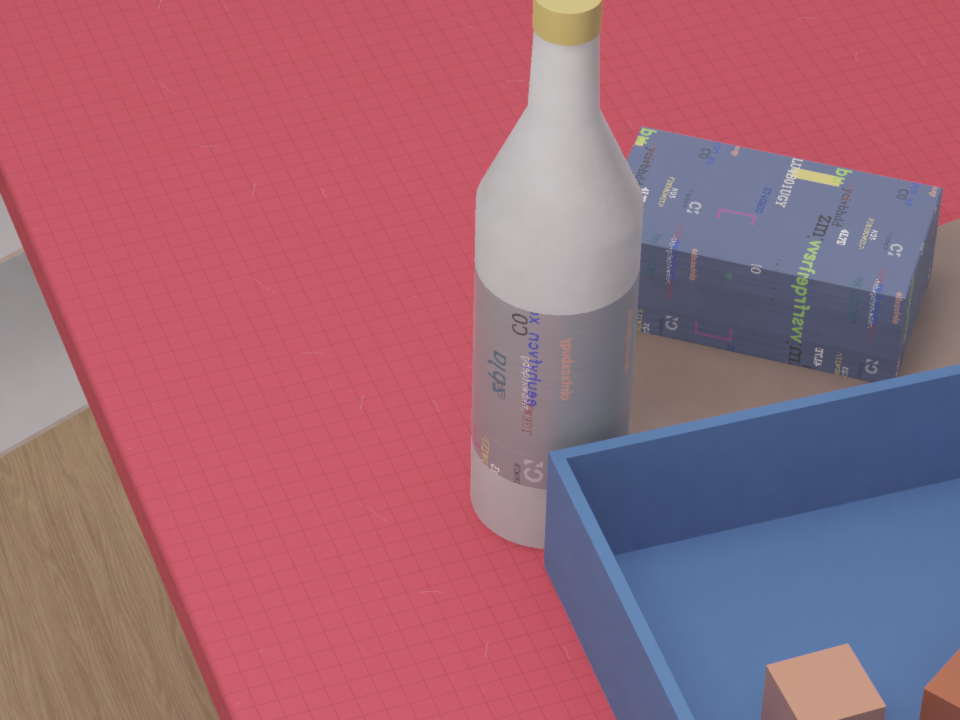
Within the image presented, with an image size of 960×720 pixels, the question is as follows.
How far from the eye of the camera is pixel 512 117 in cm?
186.8

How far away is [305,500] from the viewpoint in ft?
5.384

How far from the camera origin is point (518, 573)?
160.7cm

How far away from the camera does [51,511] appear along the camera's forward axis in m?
2.836

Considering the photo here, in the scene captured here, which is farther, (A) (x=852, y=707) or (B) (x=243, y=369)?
(B) (x=243, y=369)

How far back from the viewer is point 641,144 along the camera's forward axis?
68.94 inches

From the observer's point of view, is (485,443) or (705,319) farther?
(705,319)

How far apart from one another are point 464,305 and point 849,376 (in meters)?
0.204

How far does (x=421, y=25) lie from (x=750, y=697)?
1.784ft

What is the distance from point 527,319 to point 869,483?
0.217m

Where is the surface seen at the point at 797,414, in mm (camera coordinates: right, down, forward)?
(150, 26, 1585)

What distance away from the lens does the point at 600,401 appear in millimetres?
1560

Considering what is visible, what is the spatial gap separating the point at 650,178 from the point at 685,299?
68mm

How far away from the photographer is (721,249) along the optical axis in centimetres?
168.9

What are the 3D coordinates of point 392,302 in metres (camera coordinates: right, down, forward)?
(-0.046, -0.030, 1.751)

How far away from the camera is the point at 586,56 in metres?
1.450

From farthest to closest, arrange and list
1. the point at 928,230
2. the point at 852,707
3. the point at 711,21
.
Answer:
the point at 711,21, the point at 928,230, the point at 852,707
